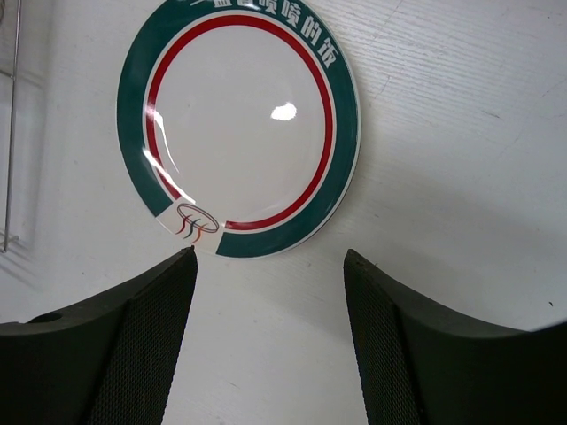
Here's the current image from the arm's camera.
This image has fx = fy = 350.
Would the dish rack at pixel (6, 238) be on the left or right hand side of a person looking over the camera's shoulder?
Left
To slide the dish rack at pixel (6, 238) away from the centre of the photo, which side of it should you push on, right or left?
Right
